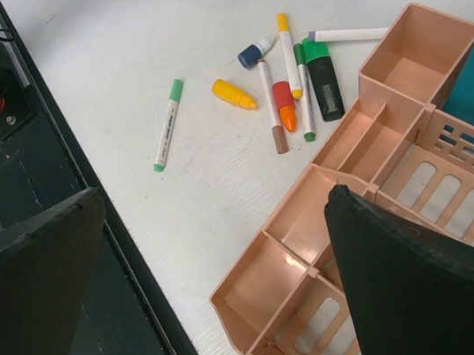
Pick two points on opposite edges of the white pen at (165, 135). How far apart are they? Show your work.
Actual size ≈ 12.2 cm
Opposite edges: (158, 170), (178, 80)
Size in pixels = √((178 - 158)² + (170 - 80)²) = 92 px
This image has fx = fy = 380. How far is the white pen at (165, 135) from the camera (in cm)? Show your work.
Distance from the camera = focal length × actual size / size in pixels = 380 × 12.2 / 92 = 50.4 cm
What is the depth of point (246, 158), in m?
0.43
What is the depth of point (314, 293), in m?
0.35
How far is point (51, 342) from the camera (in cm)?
10.2
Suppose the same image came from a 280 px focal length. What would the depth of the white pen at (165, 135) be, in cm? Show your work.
Distance from the camera = focal length × actual size / size in pixels = 280 × 12.2 / 92 = 37.1 cm
